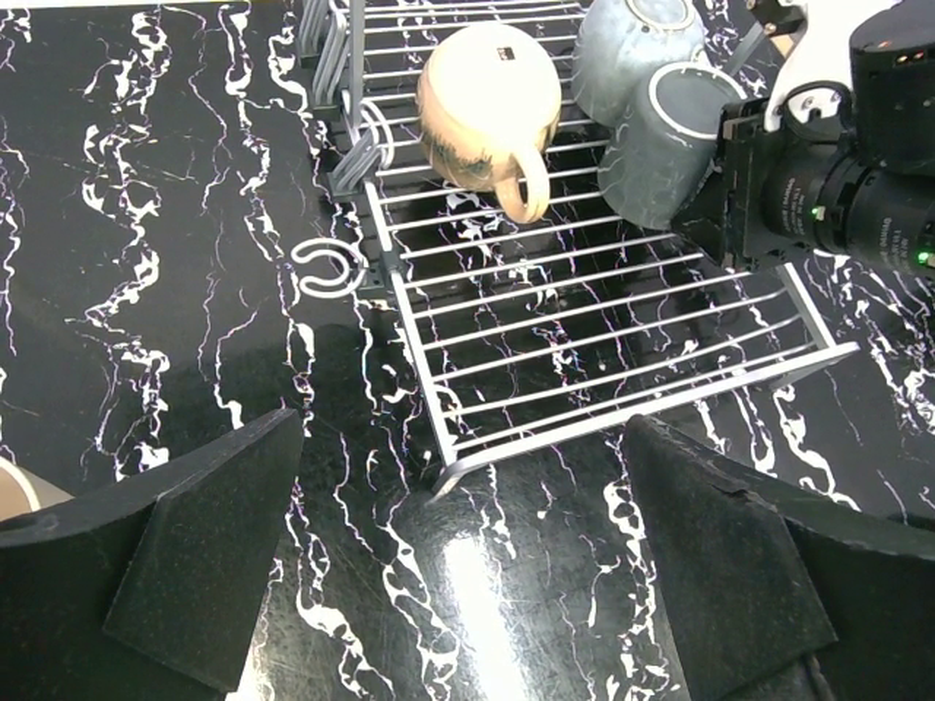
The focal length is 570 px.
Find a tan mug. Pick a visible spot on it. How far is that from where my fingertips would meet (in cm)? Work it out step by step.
Where the fingertips would meet: pixel (462, 430), depth ≈ 14.9 cm
Tan mug: pixel (485, 100), depth ≈ 36.1 cm
Forward = object depth − fingertip depth = 36.1 − 14.9 = 21.2 cm
Right of the fingertips ≈ 1.2 cm
Down from the fingertips ≈ -18.2 cm
Total distance = √(forward² + right² + down²) = √(21.2² + 1.2² + (-18.2)²) = 28.0 cm
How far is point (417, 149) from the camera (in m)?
0.486
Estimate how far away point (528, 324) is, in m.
0.451
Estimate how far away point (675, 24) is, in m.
0.412
